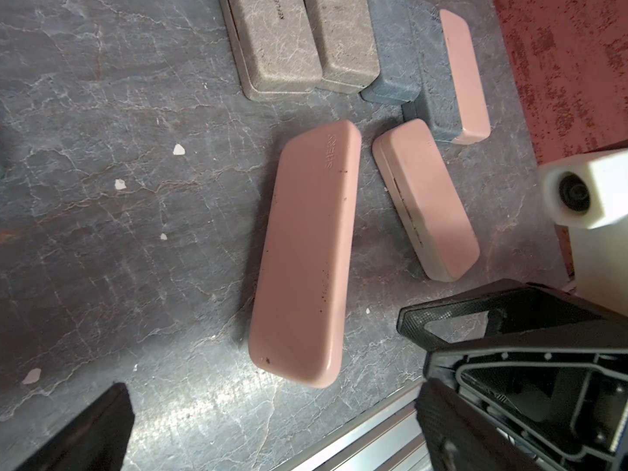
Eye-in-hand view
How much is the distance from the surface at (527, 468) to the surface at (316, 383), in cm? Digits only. 11.0
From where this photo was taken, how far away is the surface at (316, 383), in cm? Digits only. 16.5
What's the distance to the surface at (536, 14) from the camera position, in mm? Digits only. 581
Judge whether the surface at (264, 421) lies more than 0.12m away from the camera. yes
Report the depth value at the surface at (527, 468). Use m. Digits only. 0.068
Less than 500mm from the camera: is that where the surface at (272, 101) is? yes
